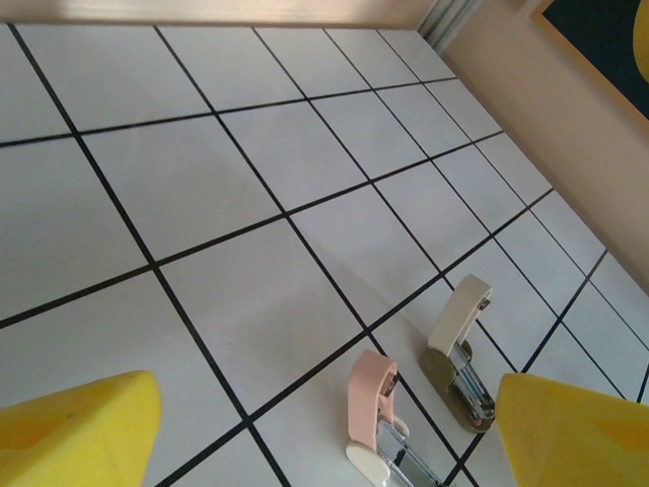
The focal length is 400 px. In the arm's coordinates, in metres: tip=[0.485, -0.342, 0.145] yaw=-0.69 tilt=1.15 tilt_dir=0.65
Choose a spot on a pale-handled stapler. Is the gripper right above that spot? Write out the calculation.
Pale-handled stapler: pixel (444, 362)
Going straight down, the gripper lands at: (201, 466)
Gap right in the picture ≈ 0.139 m
Gap up in the picture ≈ 0.066 m
Picture right, in the arm's axes = (cos(yaw), sin(yaw)) = (cos(-0.69), sin(-0.69)) = (0.771, -0.637)
Picture up, in the arm's axes = (-sin(yaw), cos(yaw)) = (0.637, 0.771)
Move = gap right × picture right + gap up × picture up = 0.139 × (0.771, -0.637) + 0.066 × (0.637, 0.771) = (0.149, -0.038) m
Target = tip + move = (0.485, -0.342) + (0.149, -0.038) = (0.634, -0.380) m
Length of the move = √(0.149² + (-0.038)²) = 0.154 m
Lined up (within 0.02 m)? 0.154 ≥ 0.02, so no
